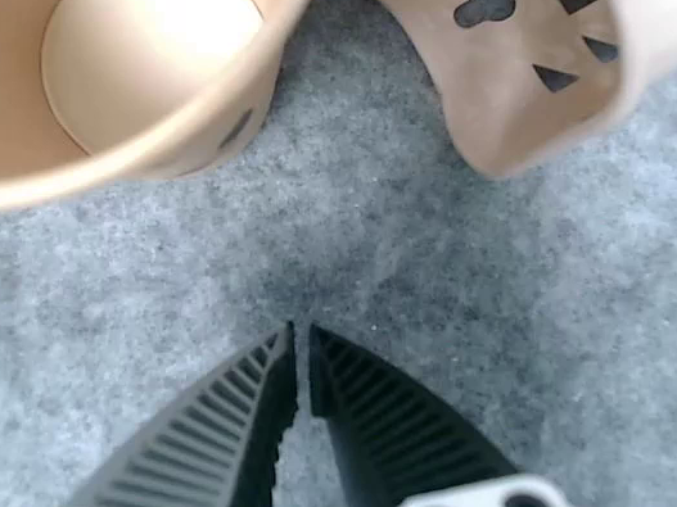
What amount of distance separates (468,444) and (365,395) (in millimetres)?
21

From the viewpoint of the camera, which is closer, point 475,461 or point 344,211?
point 475,461

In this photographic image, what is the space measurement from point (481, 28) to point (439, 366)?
0.082 m

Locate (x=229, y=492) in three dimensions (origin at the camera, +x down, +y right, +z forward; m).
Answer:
(0.032, -0.015, 0.082)

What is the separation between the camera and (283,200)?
0.470ft

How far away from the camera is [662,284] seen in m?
0.141

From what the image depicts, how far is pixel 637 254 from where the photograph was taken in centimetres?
14.2

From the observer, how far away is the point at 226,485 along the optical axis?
0.083 meters

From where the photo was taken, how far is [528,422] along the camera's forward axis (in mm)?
140

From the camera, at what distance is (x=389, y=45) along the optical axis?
0.472 feet

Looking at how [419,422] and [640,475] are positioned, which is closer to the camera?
[419,422]

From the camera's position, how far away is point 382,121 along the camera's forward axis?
14.3 centimetres

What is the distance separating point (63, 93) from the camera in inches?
5.45

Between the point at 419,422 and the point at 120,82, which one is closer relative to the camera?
the point at 419,422

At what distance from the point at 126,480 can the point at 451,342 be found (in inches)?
3.21

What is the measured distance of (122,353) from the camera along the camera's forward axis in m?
0.143

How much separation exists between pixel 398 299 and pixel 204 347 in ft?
0.158

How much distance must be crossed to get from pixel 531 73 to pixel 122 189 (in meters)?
0.103

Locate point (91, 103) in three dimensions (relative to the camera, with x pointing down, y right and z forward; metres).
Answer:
(-0.036, -0.058, 0.139)

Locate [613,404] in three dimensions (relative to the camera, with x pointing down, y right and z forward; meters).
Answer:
(0.036, 0.065, 0.140)

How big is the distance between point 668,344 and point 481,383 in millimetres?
46
